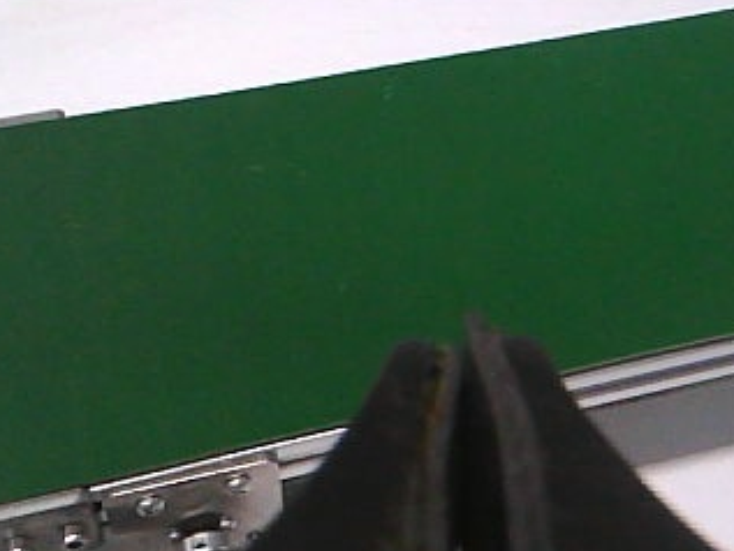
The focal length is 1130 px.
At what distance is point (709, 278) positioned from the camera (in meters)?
0.367

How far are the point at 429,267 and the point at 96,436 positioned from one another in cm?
11.4

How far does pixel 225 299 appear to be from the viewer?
1.212 ft

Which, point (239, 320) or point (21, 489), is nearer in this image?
point (21, 489)

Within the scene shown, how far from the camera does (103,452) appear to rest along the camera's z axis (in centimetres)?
33.8

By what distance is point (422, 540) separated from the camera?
8.1 centimetres

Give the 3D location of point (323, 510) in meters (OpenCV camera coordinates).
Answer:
(-0.003, 0.017, 0.086)

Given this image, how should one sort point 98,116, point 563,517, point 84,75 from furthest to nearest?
point 84,75, point 98,116, point 563,517

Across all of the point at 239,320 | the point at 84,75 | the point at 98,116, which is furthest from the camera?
the point at 84,75

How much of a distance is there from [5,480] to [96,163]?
0.397 ft

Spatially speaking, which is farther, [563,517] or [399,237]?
[399,237]

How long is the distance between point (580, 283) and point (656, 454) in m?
0.075

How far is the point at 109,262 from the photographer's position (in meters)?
0.380

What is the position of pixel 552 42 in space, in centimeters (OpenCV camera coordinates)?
(7.3, -9.2, 43.9)

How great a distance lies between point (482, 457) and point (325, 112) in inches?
12.71

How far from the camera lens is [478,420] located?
111 mm

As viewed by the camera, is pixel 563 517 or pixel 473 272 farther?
pixel 473 272

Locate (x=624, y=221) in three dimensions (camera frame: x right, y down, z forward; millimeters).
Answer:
(88, -18, 383)

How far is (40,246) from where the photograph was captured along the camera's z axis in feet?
1.263

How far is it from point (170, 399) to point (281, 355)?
3.5cm

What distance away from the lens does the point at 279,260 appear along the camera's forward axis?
0.379 metres

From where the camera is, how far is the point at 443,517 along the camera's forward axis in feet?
0.293

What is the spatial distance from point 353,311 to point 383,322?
1.1cm
